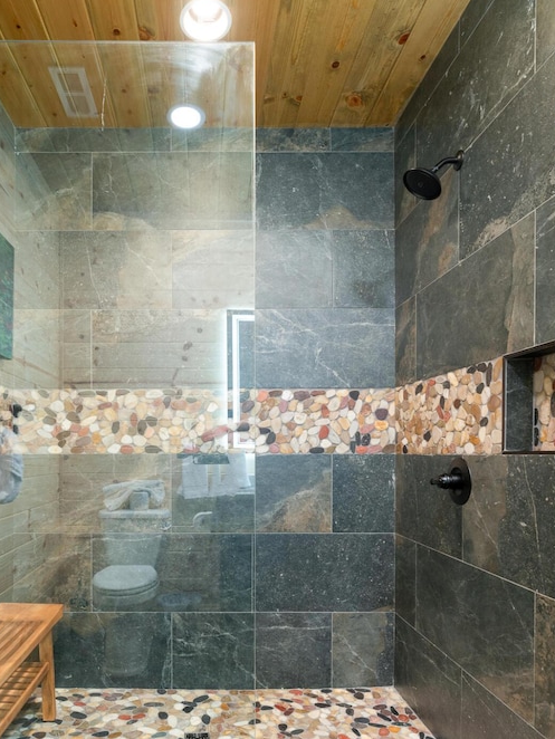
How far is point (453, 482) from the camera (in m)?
1.646
